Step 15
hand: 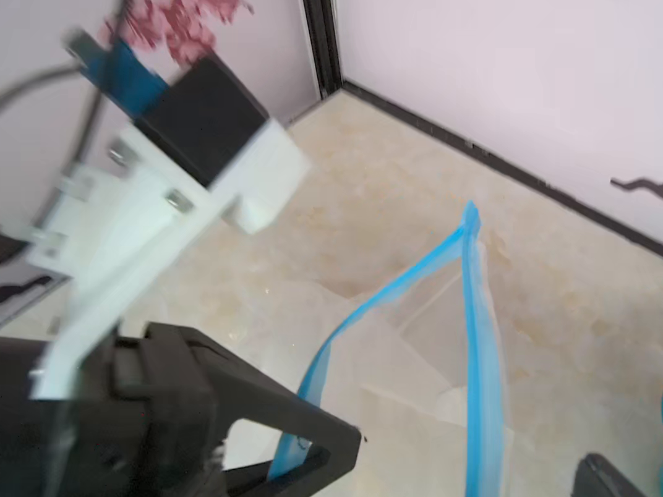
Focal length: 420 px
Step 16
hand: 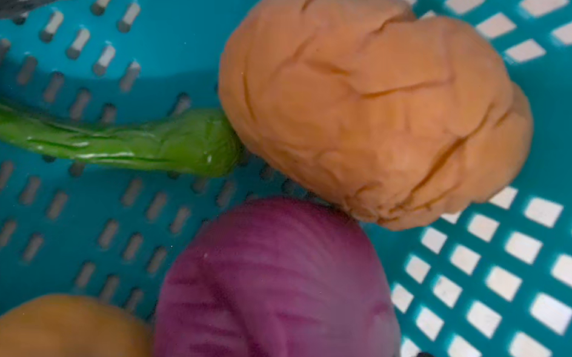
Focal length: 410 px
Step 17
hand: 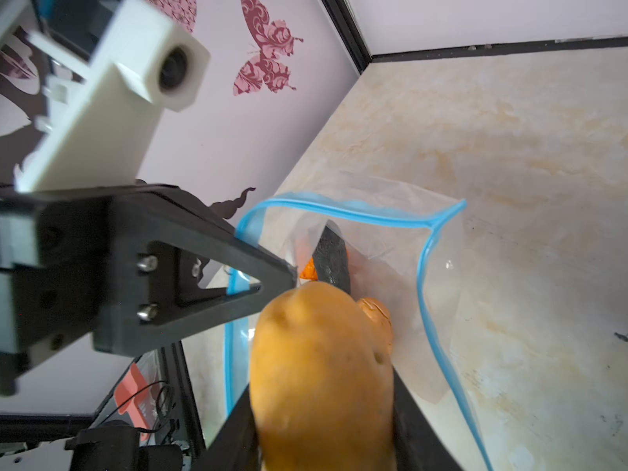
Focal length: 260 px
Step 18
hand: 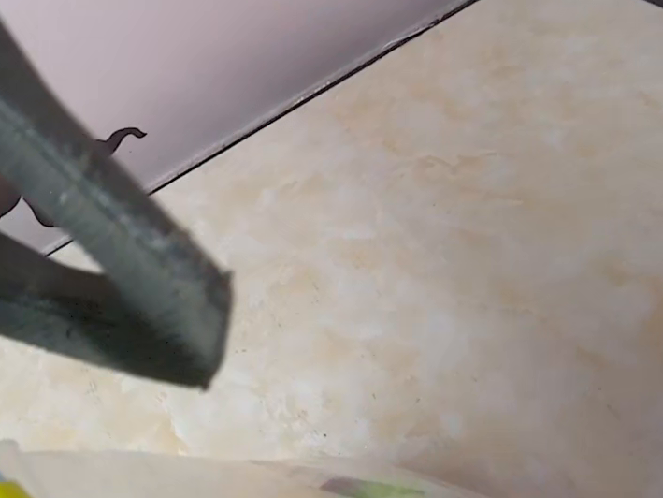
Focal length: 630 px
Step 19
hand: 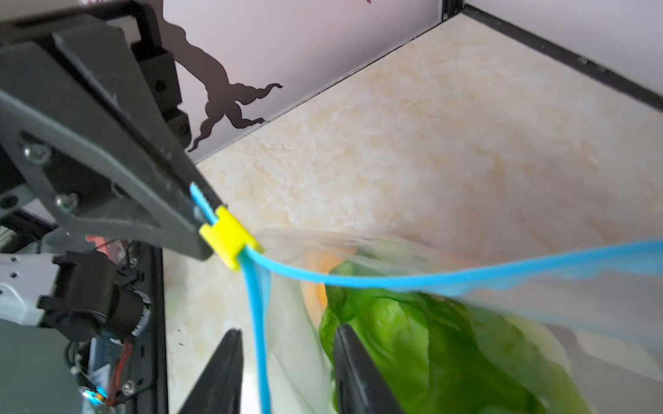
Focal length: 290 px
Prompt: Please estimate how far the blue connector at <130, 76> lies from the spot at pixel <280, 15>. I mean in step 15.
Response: 55.4 cm.

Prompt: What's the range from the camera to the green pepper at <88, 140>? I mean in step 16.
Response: 11.7 cm.

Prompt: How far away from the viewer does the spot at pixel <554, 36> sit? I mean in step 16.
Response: 9.8 cm.

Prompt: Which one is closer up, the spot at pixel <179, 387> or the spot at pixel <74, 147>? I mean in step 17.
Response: The spot at pixel <74, 147>.

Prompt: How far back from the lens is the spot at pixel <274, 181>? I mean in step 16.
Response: 14.3 cm.

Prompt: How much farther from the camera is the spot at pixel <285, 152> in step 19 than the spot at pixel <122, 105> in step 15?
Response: 40.6 cm.

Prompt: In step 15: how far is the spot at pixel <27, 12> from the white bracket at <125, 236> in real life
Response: 43.4 cm.

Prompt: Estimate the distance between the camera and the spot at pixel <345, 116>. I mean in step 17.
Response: 55.8 cm.

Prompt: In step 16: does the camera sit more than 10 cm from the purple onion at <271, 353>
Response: No.

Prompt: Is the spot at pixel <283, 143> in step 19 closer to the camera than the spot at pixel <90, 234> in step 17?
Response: No.

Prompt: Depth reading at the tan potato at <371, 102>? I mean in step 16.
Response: 8.7 cm.

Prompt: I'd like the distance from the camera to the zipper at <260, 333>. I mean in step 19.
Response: 11.5 cm.

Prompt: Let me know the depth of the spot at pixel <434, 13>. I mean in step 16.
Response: 11.0 cm.

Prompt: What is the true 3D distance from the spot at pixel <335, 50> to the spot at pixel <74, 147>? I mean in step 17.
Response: 64.5 cm.

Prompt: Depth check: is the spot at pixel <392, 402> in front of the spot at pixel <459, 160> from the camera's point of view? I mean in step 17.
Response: Yes.

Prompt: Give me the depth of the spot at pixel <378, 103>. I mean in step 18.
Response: 60.3 cm.

